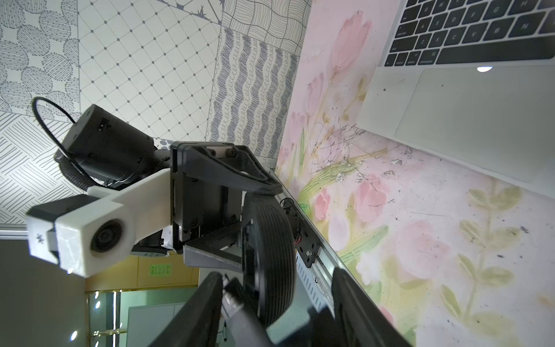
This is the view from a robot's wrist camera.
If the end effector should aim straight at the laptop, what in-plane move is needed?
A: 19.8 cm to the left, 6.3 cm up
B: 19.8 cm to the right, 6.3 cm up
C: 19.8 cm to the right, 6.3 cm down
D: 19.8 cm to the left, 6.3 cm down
B
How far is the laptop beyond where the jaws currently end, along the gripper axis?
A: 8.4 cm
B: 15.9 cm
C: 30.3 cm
B
